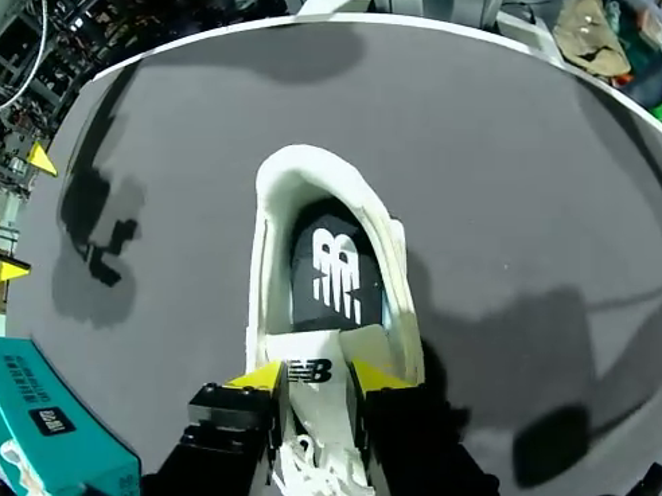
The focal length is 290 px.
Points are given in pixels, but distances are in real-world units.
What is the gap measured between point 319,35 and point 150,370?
0.45 metres

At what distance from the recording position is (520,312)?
18.7 centimetres

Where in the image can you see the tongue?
(315, 370)

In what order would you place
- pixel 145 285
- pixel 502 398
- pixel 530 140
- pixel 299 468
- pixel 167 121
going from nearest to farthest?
pixel 299 468, pixel 502 398, pixel 530 140, pixel 145 285, pixel 167 121

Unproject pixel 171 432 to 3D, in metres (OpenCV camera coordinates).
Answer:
(-0.162, 0.184, 0.209)

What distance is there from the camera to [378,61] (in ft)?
0.89

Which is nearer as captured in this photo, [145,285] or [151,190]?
[145,285]

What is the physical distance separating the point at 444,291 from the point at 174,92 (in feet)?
1.41

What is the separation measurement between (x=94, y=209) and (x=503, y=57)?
1.935ft

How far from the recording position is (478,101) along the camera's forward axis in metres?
0.24

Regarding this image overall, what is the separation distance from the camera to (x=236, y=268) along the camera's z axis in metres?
0.24

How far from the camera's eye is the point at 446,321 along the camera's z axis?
0.20 meters

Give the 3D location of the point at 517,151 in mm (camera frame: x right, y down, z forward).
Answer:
(178, -95, 219)

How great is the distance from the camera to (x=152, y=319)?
24.1cm

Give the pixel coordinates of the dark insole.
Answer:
[337, 273]

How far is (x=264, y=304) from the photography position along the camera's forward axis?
0.461 ft

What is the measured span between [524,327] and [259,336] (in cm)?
19.8

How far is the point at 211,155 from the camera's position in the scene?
0.901ft

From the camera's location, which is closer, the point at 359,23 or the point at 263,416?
the point at 263,416
